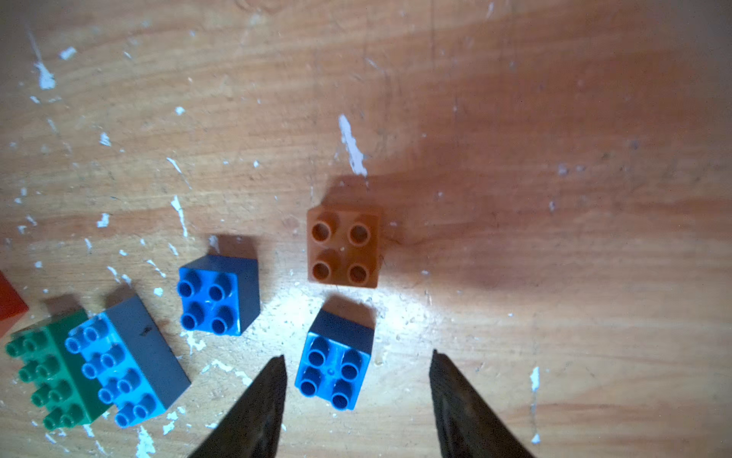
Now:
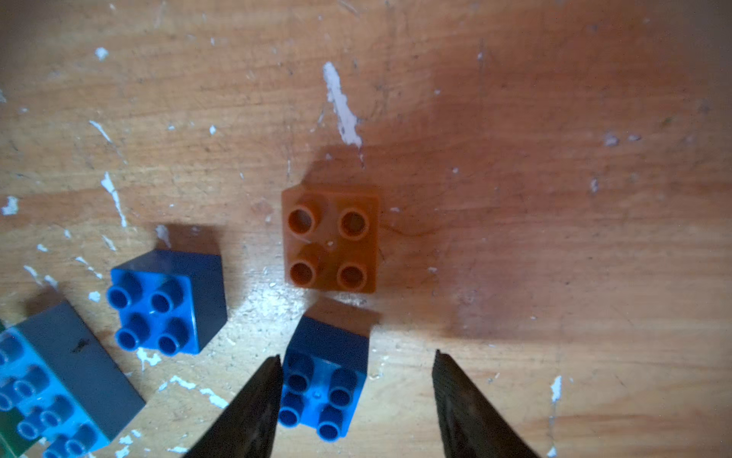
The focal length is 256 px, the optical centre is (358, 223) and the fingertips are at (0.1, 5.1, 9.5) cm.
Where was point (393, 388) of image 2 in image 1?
[395, 374]
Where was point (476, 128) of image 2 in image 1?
[455, 162]
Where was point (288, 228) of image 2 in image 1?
[311, 237]
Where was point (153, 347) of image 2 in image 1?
[206, 328]
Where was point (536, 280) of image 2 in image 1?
[511, 282]
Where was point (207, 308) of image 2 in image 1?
[245, 302]
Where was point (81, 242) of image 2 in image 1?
[152, 249]
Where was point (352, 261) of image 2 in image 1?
[358, 262]
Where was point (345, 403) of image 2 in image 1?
[353, 377]
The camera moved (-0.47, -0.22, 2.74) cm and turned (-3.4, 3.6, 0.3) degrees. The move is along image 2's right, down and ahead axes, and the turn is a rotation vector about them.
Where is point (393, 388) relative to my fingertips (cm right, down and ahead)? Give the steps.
Same point in image 1: (395, 374)
Lens distortion: small
Corrected for the turn = (395, 374) rotated by (3.4, -3.6, -0.3) degrees = (379, 353)
Parallax in y = 353 - 388 = -35 px
Pixels from centre = 353 - 223 = 130 px
Depth = (focal length * move down - pixels from centre * move ahead) / parallax = (256 * (-0.22) - 130 * 2.74) / (-35) = (-56.32 - 356.2) / (-35) = -412.52 / (-35) = 11.8 cm
Right of the camera: about 1.6 cm
Down from the camera: about 7.1 cm
Offset = (right, down, depth) - fingertips = (1.6, 7.1, 11.8) - (0.1, 5.1, 9.5) = (1.5, 2.0, 2.3) cm
If I closed now, would that point be between the fingertips? no
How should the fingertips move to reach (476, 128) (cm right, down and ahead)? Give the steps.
Same point in image 1: (455, 162)
Lens distortion: small
Corrected for the turn = (455, 162) rotated by (3.4, -3.6, -0.3) degrees = (438, 147)
Parallax in x = 438 - 476 = -38 px
Pixels from centre = 438 - 358 = 80 px
Depth = (focal length * move right - pixels from centre * move ahead) / parallax = (256 * (-0.47) - 80 * 2.74) / (-38) = (-120.32 - 219.2) / (-38) = -339.52 / (-38) = 8.9 cm
Right of the camera: about 4.1 cm
Down from the camera: about -3.1 cm
Offset = (right, down, depth) - fingertips = (4.1, -3.1, 8.9) - (0.1, 5.1, 9.5) = (4.0, -8.2, -0.6) cm
If I closed now, would that point be between the fingertips? no
